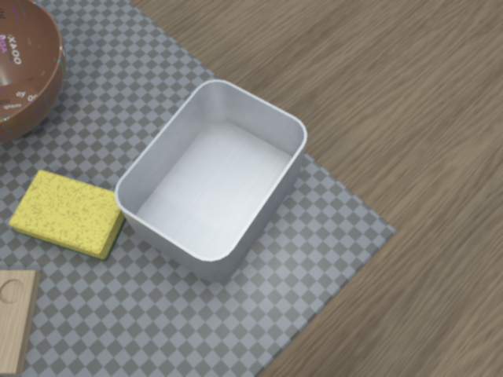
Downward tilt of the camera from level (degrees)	65 deg
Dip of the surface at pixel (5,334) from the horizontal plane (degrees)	0 deg
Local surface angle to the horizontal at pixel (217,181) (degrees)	0 deg
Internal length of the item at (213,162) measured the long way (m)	0.141 m
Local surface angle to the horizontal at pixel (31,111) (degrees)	81 deg
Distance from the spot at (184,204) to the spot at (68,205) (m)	0.099 m
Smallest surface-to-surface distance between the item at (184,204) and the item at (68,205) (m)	0.005 m
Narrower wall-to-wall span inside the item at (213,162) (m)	0.103 m
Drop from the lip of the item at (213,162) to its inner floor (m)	0.062 m
